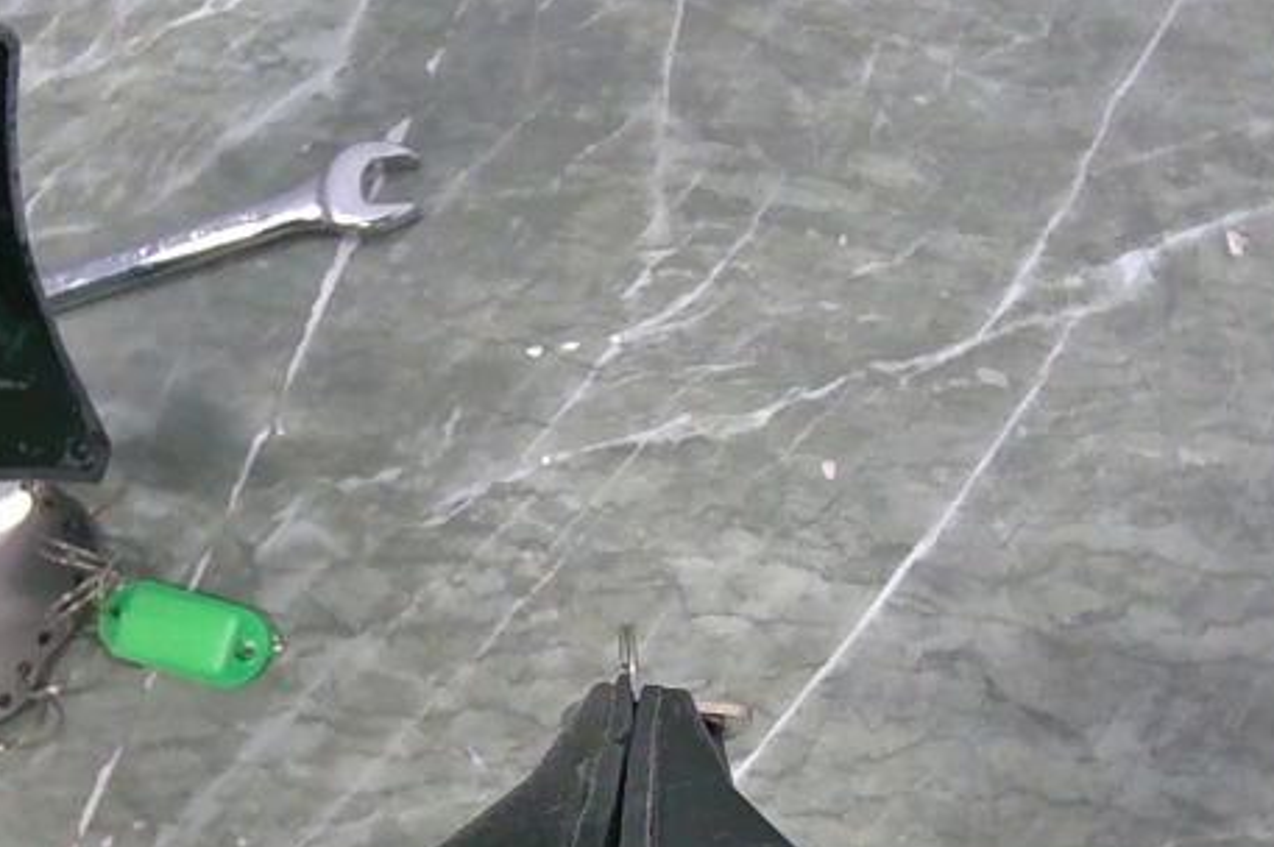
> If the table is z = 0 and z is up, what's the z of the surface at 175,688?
0.0 centimetres
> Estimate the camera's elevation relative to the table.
30.9 centimetres
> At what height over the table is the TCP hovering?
16.4 centimetres
